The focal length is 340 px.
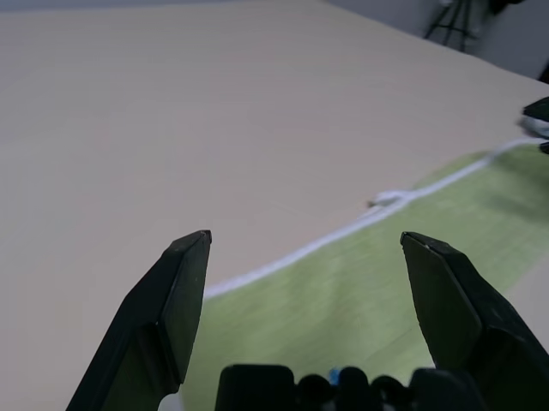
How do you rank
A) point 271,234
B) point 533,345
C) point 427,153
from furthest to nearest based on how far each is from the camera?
point 427,153
point 271,234
point 533,345

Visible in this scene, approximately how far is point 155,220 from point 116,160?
0.349 ft

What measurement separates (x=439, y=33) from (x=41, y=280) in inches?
93.23

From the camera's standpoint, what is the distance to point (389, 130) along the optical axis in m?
0.441

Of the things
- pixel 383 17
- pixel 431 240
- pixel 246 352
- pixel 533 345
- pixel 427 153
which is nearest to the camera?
pixel 533 345

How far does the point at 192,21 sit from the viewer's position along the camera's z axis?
763 mm

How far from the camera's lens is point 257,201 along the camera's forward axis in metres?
0.319

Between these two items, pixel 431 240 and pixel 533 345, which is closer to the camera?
pixel 533 345

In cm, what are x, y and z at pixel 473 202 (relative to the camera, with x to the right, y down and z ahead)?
(20.2, -0.9, 33.8)

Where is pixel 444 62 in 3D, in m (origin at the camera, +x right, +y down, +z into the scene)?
(0.349, -0.304, 0.676)

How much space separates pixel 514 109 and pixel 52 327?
2.142ft

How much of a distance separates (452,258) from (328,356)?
0.141 m

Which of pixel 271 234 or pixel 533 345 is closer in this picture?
pixel 533 345

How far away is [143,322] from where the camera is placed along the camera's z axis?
75 mm

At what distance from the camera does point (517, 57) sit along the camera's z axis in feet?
5.508

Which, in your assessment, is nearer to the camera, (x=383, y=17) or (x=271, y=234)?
(x=271, y=234)

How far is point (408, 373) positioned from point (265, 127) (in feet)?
1.025

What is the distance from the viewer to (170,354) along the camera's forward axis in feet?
0.267

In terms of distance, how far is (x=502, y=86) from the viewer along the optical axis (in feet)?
1.958

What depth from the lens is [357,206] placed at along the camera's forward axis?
323 millimetres

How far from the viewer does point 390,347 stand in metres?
0.219

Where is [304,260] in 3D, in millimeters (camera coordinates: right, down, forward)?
(25, 39, 266)

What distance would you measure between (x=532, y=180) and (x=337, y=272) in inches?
11.26
